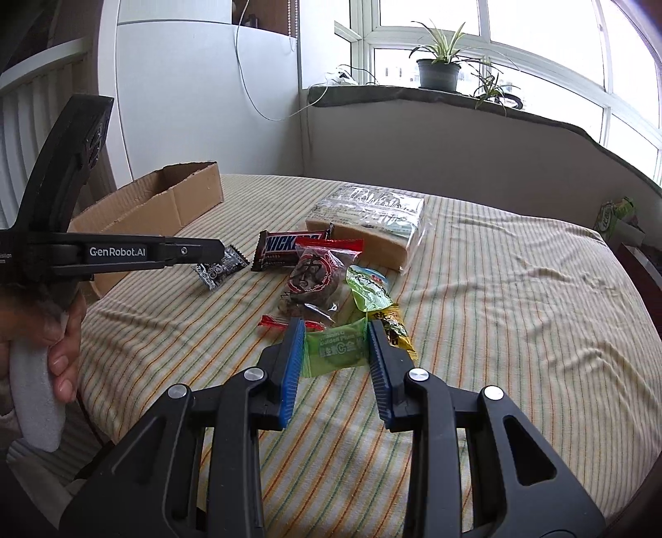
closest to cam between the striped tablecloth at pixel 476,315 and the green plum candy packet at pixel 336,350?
the green plum candy packet
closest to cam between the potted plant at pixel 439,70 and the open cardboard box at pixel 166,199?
the open cardboard box
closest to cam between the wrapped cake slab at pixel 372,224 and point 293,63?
the wrapped cake slab at pixel 372,224
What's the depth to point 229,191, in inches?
15.6 inches
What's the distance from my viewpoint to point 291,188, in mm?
388 millimeters
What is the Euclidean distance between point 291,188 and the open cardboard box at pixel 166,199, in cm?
19.5 centimeters
